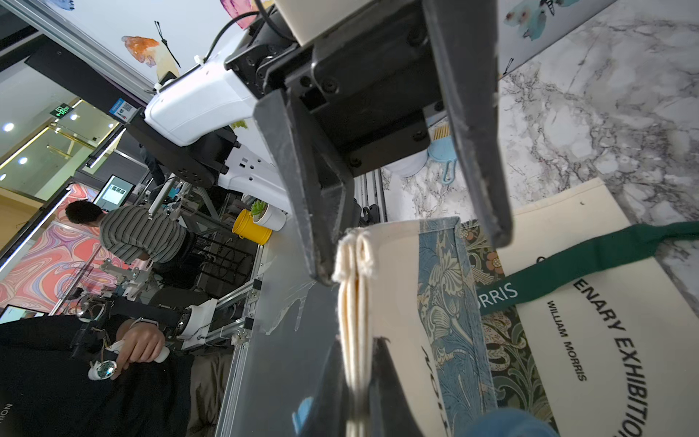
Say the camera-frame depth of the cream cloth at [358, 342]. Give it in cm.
7.8 cm

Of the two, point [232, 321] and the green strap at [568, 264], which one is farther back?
point [232, 321]

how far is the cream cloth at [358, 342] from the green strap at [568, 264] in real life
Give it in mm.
367 mm

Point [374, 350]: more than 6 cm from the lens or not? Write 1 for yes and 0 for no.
1

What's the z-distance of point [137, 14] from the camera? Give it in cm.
48.4 cm

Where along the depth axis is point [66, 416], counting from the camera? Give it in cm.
57.7 cm

